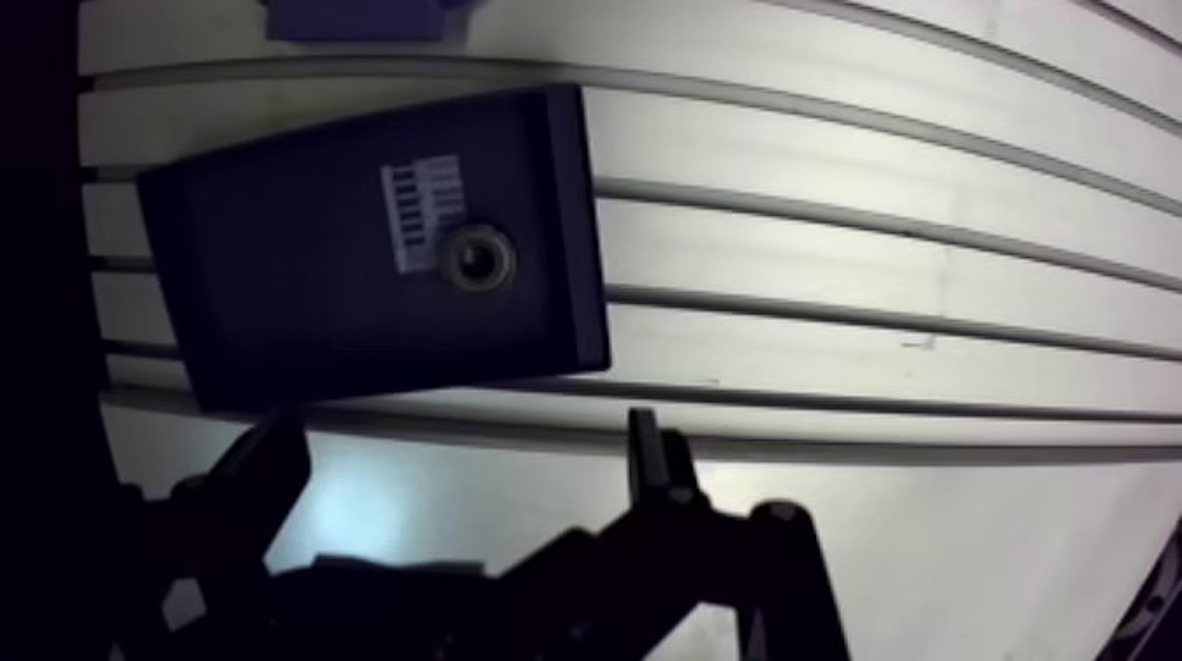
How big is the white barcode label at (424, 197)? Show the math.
Physical size ≈ 4.8 cm
Edges: (418, 161), (436, 265)
Size in the image = √((436 − 418)² + (265 − 161)²) = 106 px
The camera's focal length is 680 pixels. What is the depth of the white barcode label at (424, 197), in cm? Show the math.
Depth = focal length × physical size / size in the image = 680 × 4.8 / 106 = 30.8 cm
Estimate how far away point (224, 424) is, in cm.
32.6
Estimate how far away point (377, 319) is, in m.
0.312
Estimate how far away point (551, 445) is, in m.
0.341
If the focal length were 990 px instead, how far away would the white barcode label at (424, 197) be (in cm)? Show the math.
Depth = focal length × physical size / size in the image = 990 × 4.8 / 106 = 44.8 cm
